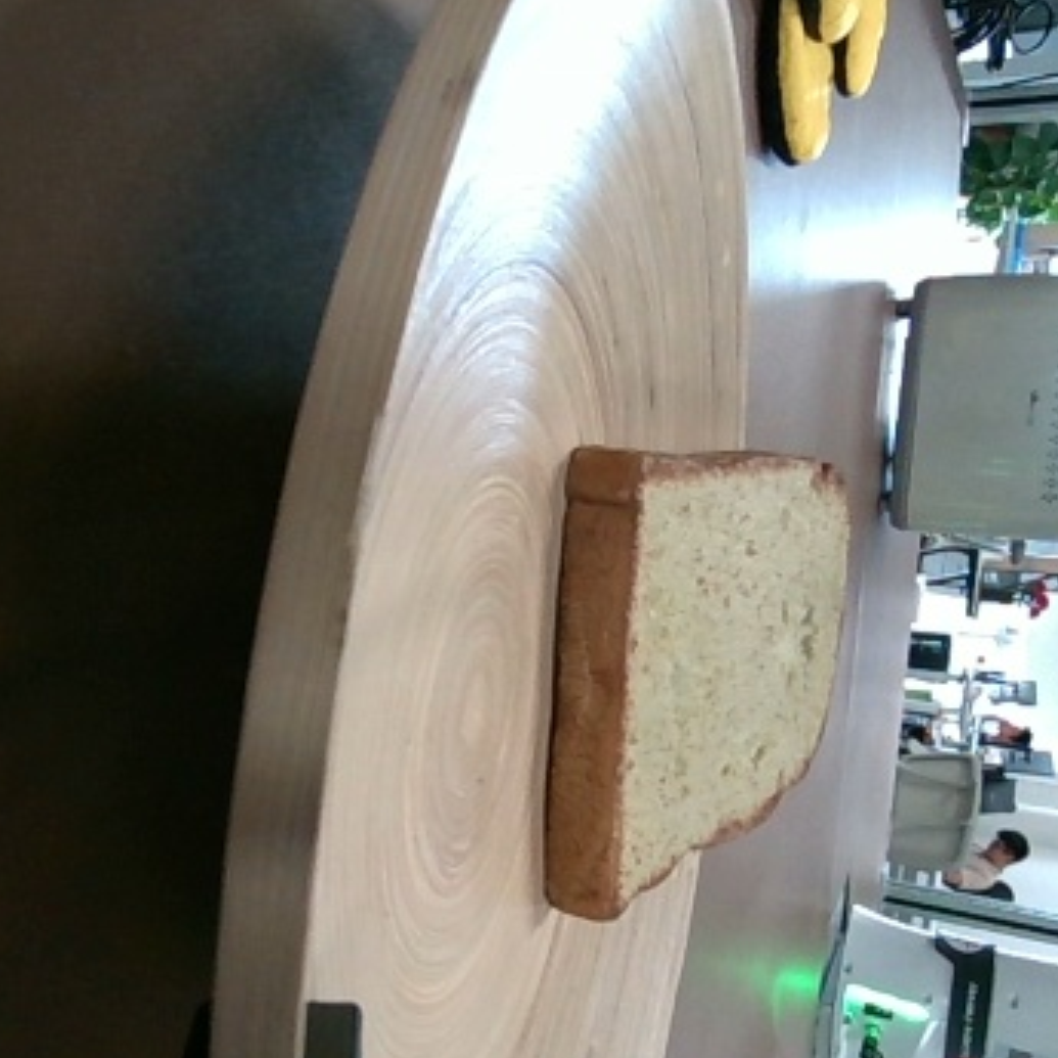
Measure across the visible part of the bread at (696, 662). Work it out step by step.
Actual size ~ 10.5 cm
Opposite edges: (681, 863), (712, 450)
Size in pixels = sqrt((712 - 681)**2 + (863 - 450)**2) = 414 px
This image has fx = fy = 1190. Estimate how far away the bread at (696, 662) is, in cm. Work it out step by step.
Distance = focal length * actual size / size in pixels = 1190 * 10.5 / 414 = 30.2 cm
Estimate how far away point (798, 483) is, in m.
0.322
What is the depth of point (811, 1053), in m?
1.178
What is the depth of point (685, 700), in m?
0.289
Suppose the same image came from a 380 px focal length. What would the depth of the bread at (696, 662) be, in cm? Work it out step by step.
Distance = focal length * actual size / size in pixels = 380 * 10.5 / 414 = 9.6 cm
